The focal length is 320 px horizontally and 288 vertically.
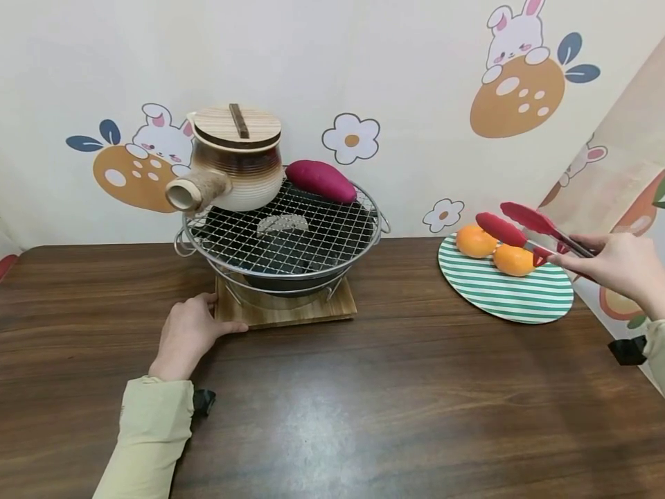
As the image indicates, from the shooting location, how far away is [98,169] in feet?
1.50

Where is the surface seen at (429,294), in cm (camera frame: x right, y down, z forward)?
(17.5, 8.9, 58.3)

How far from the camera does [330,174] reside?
44.4 centimetres

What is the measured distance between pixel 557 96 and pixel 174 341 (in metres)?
0.64

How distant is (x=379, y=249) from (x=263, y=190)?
0.32m

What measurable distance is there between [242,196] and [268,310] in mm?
198

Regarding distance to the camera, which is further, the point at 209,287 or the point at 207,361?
the point at 209,287

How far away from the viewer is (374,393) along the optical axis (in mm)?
441

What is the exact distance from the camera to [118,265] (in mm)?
543

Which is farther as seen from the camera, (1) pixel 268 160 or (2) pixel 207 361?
(2) pixel 207 361

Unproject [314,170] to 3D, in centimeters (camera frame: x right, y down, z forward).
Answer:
(-2.6, -12.1, 44.6)

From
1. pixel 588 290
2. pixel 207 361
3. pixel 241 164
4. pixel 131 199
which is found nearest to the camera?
pixel 241 164

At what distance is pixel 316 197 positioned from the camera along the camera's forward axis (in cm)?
47.4

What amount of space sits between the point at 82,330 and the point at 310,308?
0.33 m

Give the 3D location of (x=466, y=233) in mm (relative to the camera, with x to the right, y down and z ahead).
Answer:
(263, -35, 635)

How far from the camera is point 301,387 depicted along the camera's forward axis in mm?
435

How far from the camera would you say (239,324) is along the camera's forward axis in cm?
45.4

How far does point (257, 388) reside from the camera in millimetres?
427

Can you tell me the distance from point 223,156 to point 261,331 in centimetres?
28.2

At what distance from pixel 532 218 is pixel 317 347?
395mm

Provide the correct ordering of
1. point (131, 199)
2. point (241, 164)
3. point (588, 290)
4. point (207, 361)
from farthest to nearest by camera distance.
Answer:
point (588, 290) > point (131, 199) > point (207, 361) > point (241, 164)

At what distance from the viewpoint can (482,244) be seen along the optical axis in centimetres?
62.7
